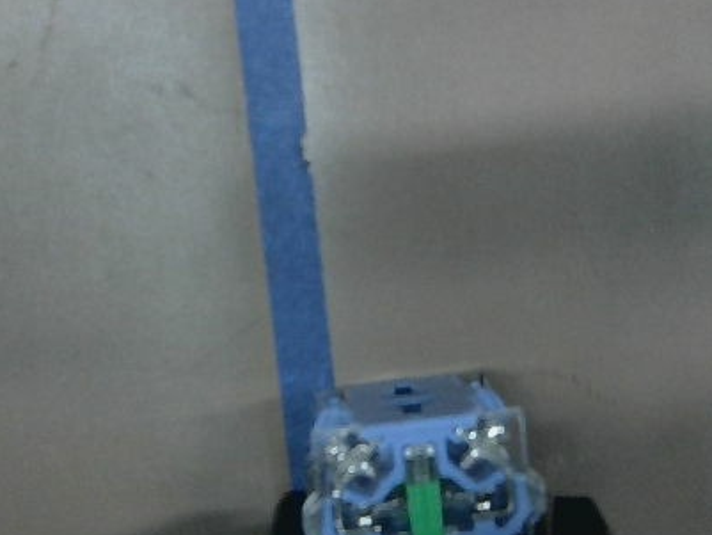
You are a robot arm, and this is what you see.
Tell me the distance between the camera and the spot at (2,111). Use millimeters.
Answer: Close to 142 millimetres.
Q: distance between the spot at (201,329) and the spot at (288,418), in millimeters?
Answer: They're about 23 millimetres apart.
Are the camera and the spot at (480,306) more than 200 millimetres apart? Reply YES or NO.
Answer: NO
Distance between the spot at (380,319) and the spot at (652,54) please
Use millimeters.
Answer: That's roughly 68 millimetres.
What's the depth of the spot at (652,54) in this frame, in millimeters?
Answer: Somewhere near 146 millimetres.
Estimate the camera's range to the spot at (103,228). Use millimeters.
Answer: I'd estimate 146 millimetres.
